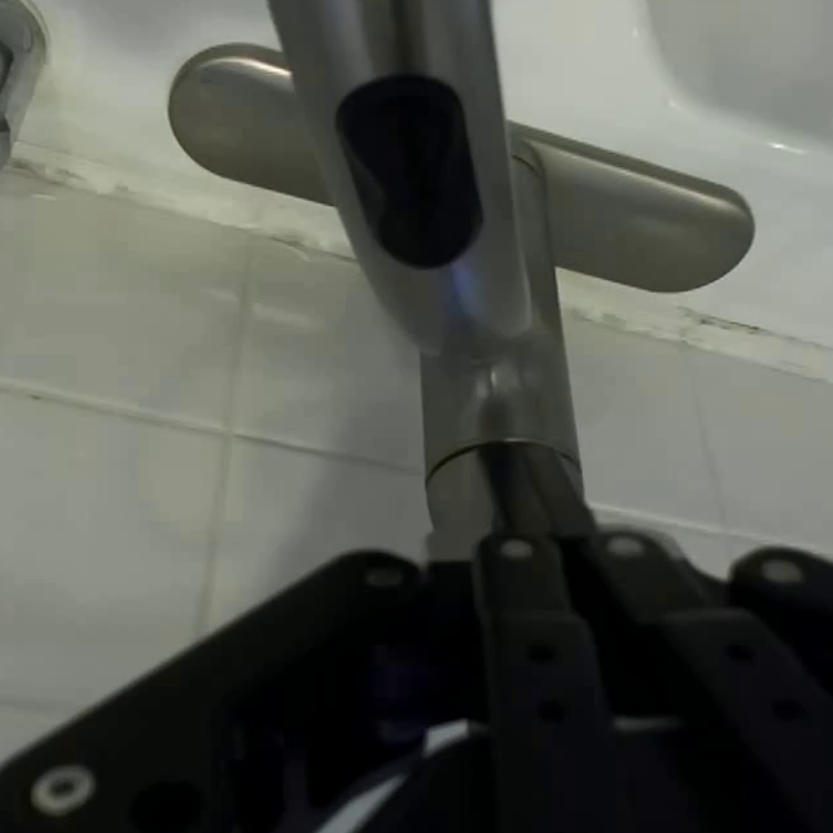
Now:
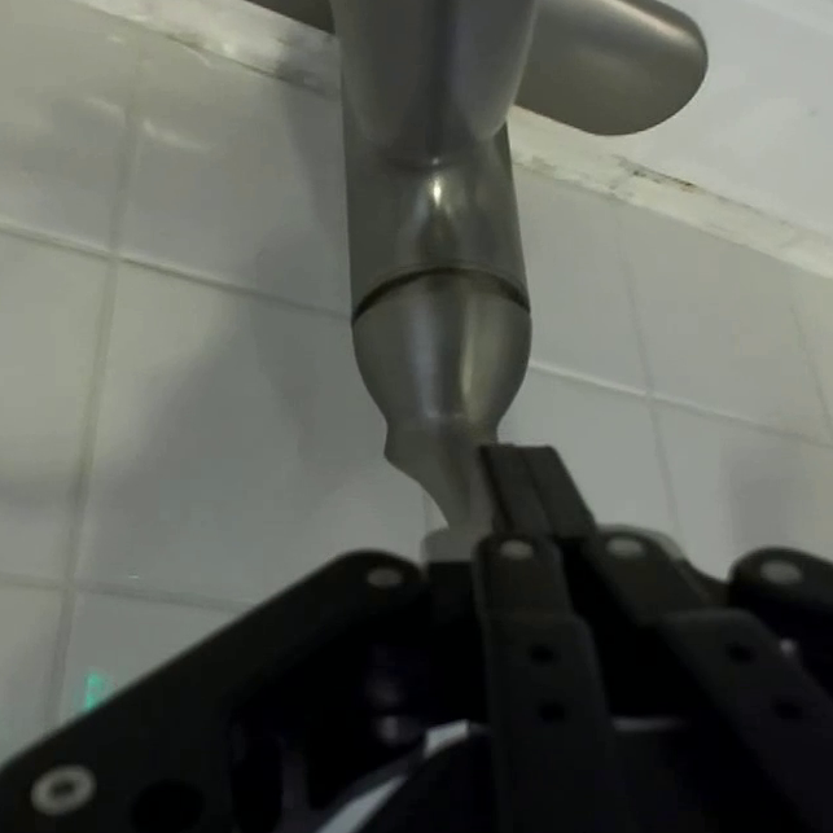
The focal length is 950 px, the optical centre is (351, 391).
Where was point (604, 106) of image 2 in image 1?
[663, 268]
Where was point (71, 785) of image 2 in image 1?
on the gripper
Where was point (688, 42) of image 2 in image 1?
[735, 211]
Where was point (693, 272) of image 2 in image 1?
[768, 409]
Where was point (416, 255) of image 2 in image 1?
[476, 431]
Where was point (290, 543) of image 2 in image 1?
hidden
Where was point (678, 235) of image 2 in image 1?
[751, 374]
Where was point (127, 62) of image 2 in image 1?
[238, 264]
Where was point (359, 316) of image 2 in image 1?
[432, 484]
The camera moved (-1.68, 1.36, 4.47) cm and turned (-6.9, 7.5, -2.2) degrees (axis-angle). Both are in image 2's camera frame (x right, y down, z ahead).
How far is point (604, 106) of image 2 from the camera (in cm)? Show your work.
Same point in image 1: (663, 268)
Lens distortion: small
With the camera's turn undone = (663, 268) rotated by (6.9, -7.5, 2.2) degrees = (542, 165)
Shift in x = 542 - 604 = -62 px
Pixels from centre = 542 - 351 = 191 px
Depth = (focal length · move right - pixels from centre · move ahead) / shift = (950 · (-1.68) - 191 · 4.47) / (-62) = (-1596 - 853.77) / (-62) = -2449.77 / (-62) = 39.5 cm
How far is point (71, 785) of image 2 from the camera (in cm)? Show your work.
Same point in image 1: it moves with the camera, so can't triangulate
Depth ≈ 8.6 cm
